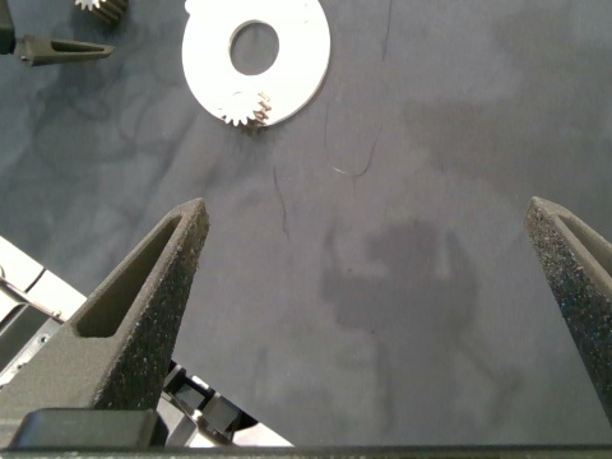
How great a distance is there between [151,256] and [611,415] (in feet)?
0.36

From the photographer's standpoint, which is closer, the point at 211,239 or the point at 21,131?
the point at 211,239

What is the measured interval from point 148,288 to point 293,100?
12.00 inches

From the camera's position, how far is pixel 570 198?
0.32 meters

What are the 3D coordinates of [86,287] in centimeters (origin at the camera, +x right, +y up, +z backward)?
(-21.9, -5.8, -42.5)

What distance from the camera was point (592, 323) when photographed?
8.9cm

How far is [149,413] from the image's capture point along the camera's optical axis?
6.8 centimetres

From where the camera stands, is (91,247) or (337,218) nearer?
(337,218)

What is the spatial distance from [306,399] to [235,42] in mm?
333

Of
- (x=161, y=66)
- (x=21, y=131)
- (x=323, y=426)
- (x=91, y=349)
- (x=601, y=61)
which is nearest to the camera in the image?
(x=91, y=349)

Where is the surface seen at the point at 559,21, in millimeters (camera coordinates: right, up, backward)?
(202, 166, -317)

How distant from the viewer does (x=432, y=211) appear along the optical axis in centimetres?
34.4

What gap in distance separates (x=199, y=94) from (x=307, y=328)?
0.24 m

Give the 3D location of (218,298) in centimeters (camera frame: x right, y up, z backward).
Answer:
(-8.1, -6.5, -39.3)

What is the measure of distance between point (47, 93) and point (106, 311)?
0.44m

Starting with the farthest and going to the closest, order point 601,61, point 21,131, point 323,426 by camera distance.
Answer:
point 21,131, point 323,426, point 601,61

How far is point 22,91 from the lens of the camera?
0.44 meters

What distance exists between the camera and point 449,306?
1.124 ft

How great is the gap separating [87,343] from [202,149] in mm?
334

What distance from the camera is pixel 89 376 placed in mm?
73

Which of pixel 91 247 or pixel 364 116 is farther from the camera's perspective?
pixel 91 247

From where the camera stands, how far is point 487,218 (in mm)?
333

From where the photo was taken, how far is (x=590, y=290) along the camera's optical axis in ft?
0.29
